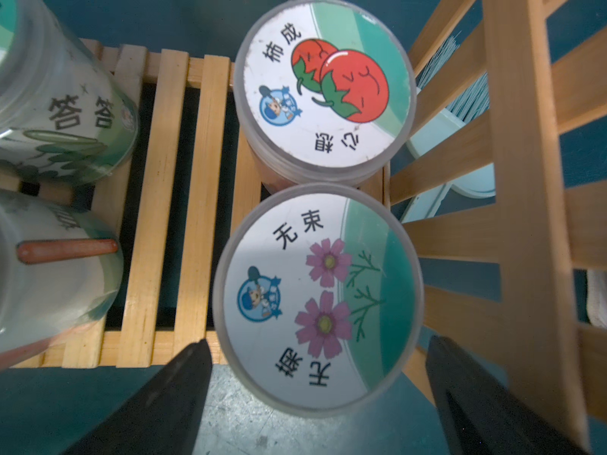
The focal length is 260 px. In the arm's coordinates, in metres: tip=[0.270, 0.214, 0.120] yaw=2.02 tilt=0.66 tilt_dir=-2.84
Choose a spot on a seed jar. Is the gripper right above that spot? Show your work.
Seed jar: at (318, 300)
Going straight down, the gripper lands at: (317, 359)
Error right in the picture ≈ 0.000 m
Error up in the picture ≈ 0.020 m
Picture right, in the arm's axes = (cos(yaw), sin(yaw)) = (cos(2.02), sin(2.02)) = (-0.434, 0.901)
Picture up, in the arm's axes = (-sin(yaw), cos(yaw)) = (-0.901, -0.434)
Move = error right × picture right + error up × picture up = 0.000 × (-0.434, 0.901) + 0.020 × (-0.901, -0.434) = (-0.018, -0.009) m
Target = tip + move = (0.270, 0.214) + (-0.018, -0.009) = (0.252, 0.205) m
Length of the move = √((-0.018)² + (-0.009)²) = 0.02012 m
Lined up (within 0.02 m)? 0.02012 ≥ 0.02, so no
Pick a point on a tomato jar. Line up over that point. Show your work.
Tomato jar: at (323, 84)
Going straight down, the gripper lands at: (317, 359)
Error right in the picture ≈ 0.002 m
Error up in the picture ≈ 0.107 m
Picture right, in the arm's axes = (cos(yaw), sin(yaw)) = (cos(2.02), sin(2.02)) = (-0.434, 0.901)
Picture up, in the arm's axes = (-sin(yaw), cos(yaw)) = (-0.901, -0.434)
Move = error right × picture right + error up × picture up = 0.002 × (-0.434, 0.901) + 0.107 × (-0.901, -0.434) = (-0.097, -0.045) m
Target = tip + move = (0.270, 0.214) + (-0.097, -0.045) = (0.173, 0.169) m
Length of the move = √((-0.097)² + (-0.045)²) = 0.107 m
Lined up to begin with (within 0.02 m)? 0.107 ≥ 0.02, so no
